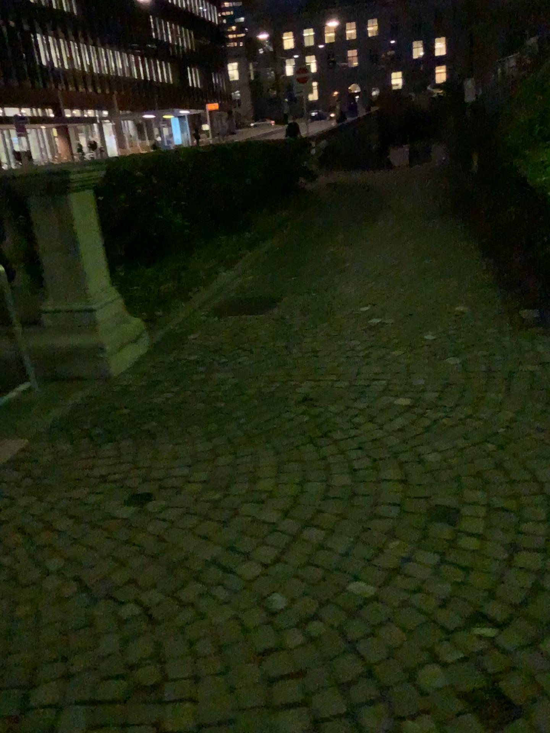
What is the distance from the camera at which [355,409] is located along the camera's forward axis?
331cm

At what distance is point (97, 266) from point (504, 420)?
2.90 m

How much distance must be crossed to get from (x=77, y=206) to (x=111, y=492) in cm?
218

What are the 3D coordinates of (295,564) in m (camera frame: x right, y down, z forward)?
(0.08, 0.74, 2.17)

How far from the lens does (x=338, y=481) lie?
2654 mm

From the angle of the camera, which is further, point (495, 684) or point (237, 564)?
point (237, 564)

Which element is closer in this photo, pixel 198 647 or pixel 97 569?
pixel 198 647

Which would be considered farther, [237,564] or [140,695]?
[237,564]

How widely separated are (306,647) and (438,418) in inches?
63.1

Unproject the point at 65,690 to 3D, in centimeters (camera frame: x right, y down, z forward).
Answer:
(-61, 97, 177)

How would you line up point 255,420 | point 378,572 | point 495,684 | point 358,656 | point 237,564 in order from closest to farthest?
point 495,684 < point 358,656 < point 378,572 < point 237,564 < point 255,420

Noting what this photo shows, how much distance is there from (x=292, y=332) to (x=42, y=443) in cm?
208

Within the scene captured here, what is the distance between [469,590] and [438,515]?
1.41ft

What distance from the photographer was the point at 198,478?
2842 mm

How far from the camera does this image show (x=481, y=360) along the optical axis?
3770 millimetres

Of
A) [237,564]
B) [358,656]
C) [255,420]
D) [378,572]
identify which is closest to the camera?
[358,656]

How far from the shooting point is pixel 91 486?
2896 mm

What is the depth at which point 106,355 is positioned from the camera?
4.36 m

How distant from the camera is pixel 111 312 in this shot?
4449 millimetres

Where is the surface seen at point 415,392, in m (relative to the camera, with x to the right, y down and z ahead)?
(0.80, 0.19, 3.44)

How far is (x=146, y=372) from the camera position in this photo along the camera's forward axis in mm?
4297

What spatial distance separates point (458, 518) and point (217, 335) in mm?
2974

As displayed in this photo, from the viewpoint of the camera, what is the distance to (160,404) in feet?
12.3
